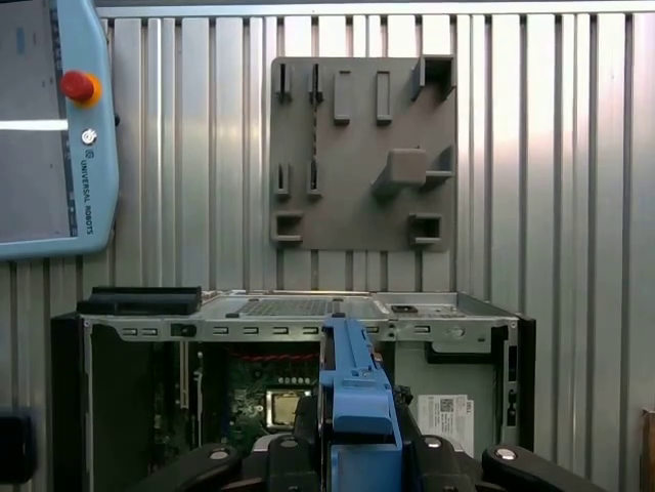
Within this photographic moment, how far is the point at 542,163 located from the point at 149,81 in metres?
0.462

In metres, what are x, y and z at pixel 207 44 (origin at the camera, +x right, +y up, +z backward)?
(-0.139, 0.237, -0.463)

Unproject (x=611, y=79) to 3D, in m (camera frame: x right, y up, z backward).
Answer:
(0.324, 0.195, -0.457)

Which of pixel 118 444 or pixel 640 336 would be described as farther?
pixel 640 336

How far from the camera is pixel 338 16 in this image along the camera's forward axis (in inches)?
18.13

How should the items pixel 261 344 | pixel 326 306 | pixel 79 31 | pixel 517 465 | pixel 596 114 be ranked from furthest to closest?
pixel 596 114 > pixel 79 31 > pixel 326 306 > pixel 261 344 > pixel 517 465

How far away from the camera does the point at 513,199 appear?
461 mm

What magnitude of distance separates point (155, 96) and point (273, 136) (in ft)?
0.486

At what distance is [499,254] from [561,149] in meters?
0.140

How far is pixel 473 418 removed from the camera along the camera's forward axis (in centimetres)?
30.9

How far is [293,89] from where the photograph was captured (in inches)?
17.79

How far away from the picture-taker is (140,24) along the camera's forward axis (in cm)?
46.5

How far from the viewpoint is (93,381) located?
308mm

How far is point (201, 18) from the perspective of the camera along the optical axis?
0.463 metres

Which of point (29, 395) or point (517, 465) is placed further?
point (29, 395)

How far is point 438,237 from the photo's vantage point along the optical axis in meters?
0.422

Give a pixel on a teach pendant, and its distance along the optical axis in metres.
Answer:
(52, 132), 0.433 metres

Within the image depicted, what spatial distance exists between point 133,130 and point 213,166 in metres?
0.103
